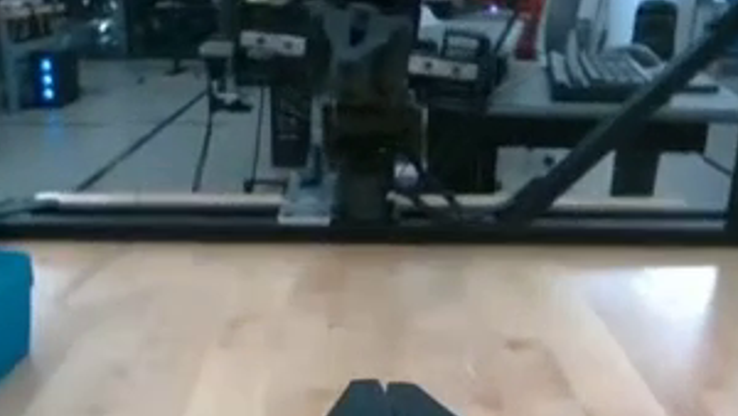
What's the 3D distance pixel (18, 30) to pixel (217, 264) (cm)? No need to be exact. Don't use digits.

five hundred twenty-six centimetres

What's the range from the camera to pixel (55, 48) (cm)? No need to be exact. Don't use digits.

five hundred thirty-seven centimetres

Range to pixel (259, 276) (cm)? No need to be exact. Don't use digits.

sixty-seven centimetres

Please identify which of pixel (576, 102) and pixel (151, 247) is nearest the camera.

pixel (151, 247)

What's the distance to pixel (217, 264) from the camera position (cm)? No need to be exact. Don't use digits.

seventy centimetres

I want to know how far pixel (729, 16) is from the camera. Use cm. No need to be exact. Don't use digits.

seventy-one centimetres

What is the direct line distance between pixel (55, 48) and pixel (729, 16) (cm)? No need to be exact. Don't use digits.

five hundred thirty-four centimetres

